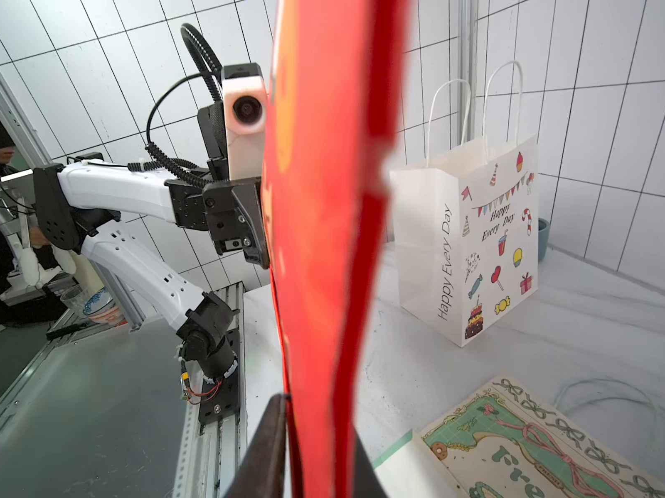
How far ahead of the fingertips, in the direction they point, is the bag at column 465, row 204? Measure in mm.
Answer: Around 294 mm.
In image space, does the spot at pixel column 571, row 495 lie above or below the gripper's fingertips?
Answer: Below.
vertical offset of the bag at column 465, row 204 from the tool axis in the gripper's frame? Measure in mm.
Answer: 28 mm down.
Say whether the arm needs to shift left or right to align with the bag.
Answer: Right.
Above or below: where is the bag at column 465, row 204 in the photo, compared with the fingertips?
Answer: Above.
